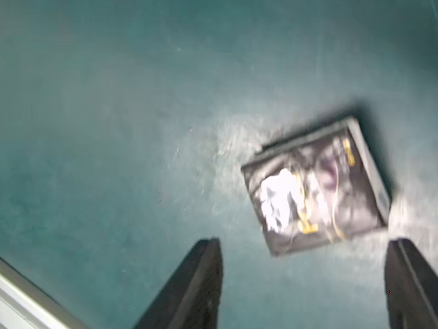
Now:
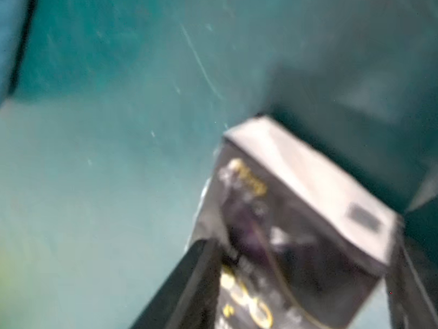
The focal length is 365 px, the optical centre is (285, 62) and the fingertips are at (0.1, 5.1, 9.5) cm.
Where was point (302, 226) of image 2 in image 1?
[362, 190]
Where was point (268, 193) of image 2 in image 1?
[354, 166]
